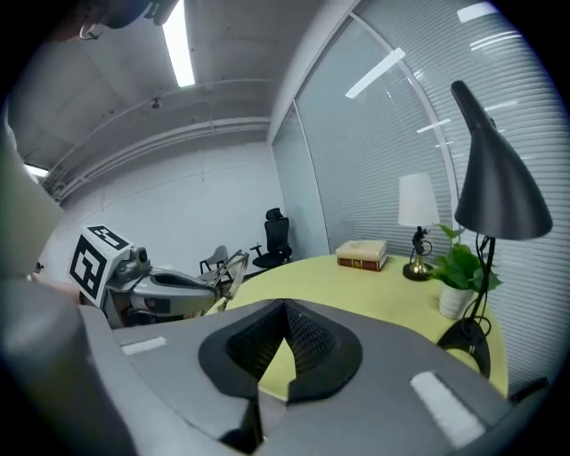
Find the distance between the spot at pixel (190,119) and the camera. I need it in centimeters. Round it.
About 177 centimeters
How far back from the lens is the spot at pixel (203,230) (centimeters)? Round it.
About 216 centimeters
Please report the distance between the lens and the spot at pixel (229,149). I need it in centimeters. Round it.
About 224 centimeters
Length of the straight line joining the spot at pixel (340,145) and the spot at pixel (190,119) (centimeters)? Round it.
About 273 centimeters
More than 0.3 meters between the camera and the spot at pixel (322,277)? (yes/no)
Yes
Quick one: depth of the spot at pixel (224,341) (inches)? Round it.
About 2 inches
